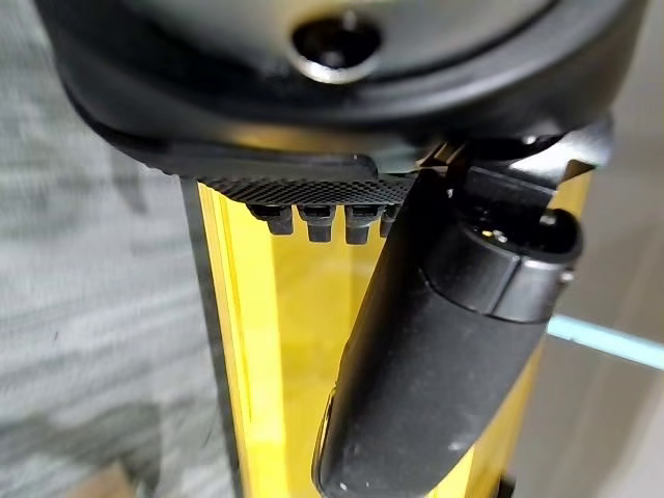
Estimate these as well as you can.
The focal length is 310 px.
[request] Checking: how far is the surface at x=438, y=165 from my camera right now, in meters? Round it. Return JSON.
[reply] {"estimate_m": 0.07}
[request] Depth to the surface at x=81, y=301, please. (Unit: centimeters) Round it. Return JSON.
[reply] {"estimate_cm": 55}
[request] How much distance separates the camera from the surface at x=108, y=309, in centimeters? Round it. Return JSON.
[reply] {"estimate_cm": 58}
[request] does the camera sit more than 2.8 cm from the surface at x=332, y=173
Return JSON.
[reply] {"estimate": true}
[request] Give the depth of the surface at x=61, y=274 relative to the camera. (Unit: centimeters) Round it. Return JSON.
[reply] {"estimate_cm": 52}
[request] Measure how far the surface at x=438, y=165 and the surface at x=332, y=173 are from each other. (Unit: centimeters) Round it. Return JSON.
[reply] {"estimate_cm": 2}
